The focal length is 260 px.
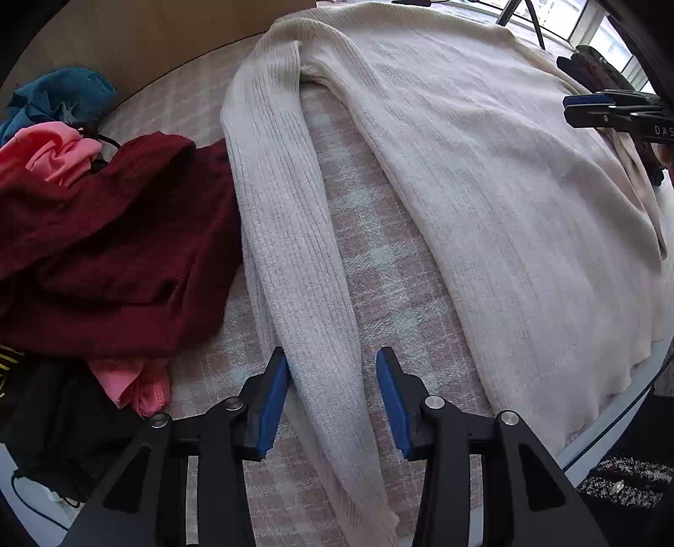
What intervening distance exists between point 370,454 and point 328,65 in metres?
0.306

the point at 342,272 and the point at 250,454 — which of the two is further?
the point at 342,272

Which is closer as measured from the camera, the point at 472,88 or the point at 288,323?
the point at 288,323

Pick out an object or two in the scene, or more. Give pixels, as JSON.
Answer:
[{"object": "maroon garment", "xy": [114, 248]}]

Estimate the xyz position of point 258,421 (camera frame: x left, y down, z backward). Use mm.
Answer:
(24, 44, -73)

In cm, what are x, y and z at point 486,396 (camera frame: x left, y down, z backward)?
(-9.3, 6.9, -12.8)

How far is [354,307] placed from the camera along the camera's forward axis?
0.144 meters

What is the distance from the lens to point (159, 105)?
197 millimetres

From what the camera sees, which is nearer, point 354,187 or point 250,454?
point 250,454

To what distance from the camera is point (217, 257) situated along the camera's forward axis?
139 mm

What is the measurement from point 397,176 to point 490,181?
0.237ft

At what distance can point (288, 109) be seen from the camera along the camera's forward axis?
15.7 cm

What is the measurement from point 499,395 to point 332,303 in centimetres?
11.9

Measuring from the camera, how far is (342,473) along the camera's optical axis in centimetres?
11.0

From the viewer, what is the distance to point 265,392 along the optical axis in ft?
0.286

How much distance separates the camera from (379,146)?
15.9 centimetres

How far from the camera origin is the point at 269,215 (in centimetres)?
13.4

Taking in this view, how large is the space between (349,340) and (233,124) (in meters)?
0.164
